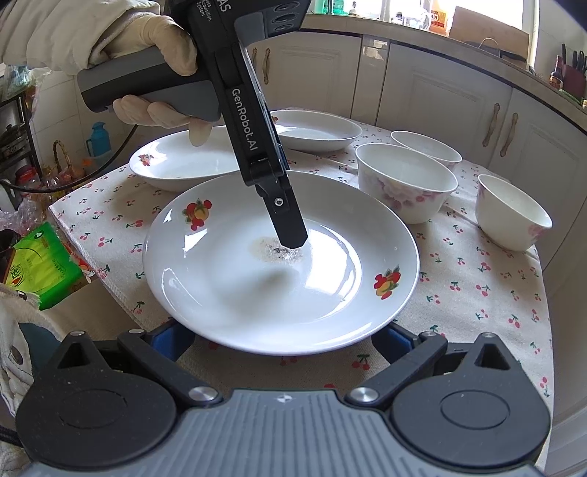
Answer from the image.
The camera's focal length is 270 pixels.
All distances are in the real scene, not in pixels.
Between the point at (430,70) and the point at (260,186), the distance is 78 centimeters.
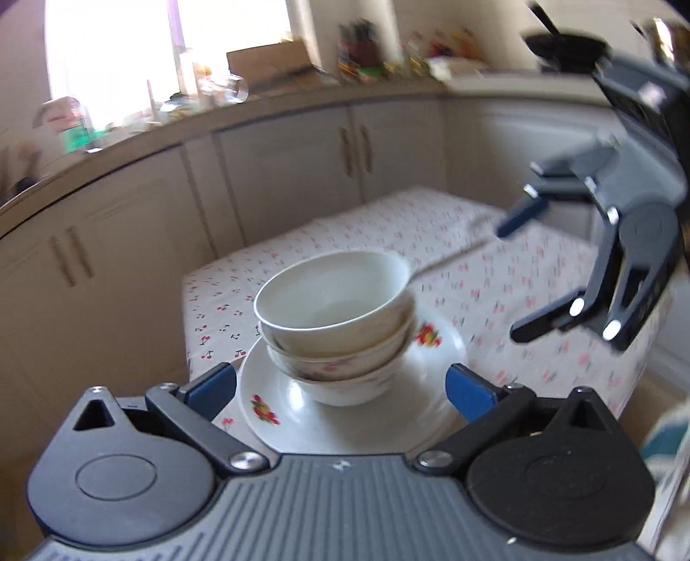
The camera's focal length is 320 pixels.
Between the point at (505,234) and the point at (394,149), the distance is 82 centimeters.
